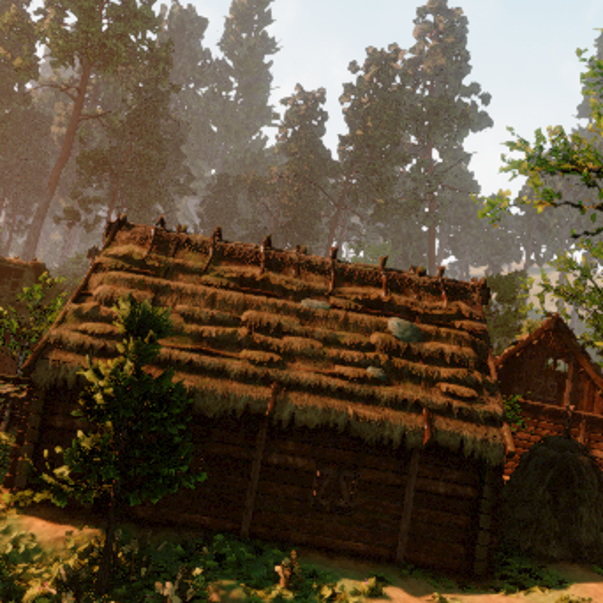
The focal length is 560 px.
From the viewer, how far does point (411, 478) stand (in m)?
14.9

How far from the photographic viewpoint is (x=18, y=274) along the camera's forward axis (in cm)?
3049

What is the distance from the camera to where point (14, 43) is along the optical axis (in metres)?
67.3

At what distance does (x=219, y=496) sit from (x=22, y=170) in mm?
67584

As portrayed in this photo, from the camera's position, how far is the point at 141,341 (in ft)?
42.0

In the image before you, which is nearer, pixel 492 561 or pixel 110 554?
pixel 110 554

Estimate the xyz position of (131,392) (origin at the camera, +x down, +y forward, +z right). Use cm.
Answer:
(195, 1261, -372)

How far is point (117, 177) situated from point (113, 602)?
195 ft

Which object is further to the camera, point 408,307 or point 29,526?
point 408,307

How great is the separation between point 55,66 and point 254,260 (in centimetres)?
5861

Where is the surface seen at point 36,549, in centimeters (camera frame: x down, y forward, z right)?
(552, 1324, -596)

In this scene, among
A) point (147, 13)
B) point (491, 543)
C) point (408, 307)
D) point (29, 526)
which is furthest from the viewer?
point (147, 13)

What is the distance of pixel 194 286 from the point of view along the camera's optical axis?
17.1 meters

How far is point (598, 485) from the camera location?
15691 millimetres

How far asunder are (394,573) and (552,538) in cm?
454

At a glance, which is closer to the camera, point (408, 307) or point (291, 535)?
point (291, 535)

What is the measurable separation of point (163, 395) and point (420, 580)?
7602 millimetres

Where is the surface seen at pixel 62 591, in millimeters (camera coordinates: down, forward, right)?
(5948, 12226, -4932)

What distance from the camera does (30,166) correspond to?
6982cm

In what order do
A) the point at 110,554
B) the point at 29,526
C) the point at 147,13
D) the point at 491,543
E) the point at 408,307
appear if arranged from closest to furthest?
the point at 110,554 → the point at 29,526 → the point at 491,543 → the point at 408,307 → the point at 147,13

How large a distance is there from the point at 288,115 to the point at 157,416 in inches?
2802

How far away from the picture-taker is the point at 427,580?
14125 mm

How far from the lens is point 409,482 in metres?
14.9
